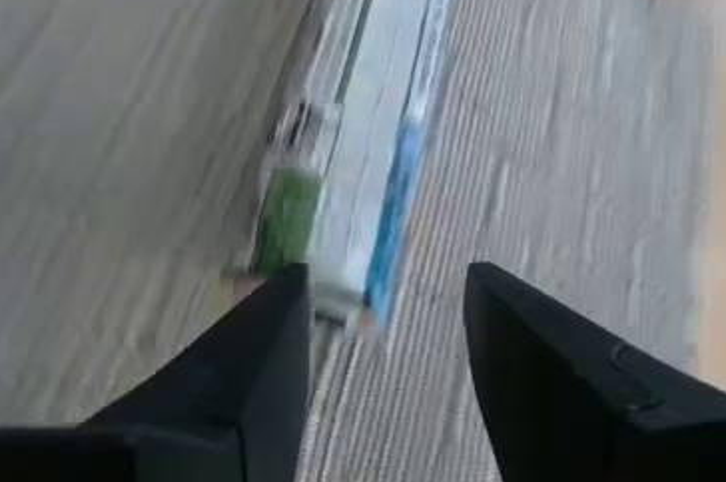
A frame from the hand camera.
The silver bar at (358, 96), left or right of the fingertips, and how much?
Answer: 4mm to the left
How much reach is still needed along the approach axis to get level with the silver bar at (358, 96)?
Answer: 45mm
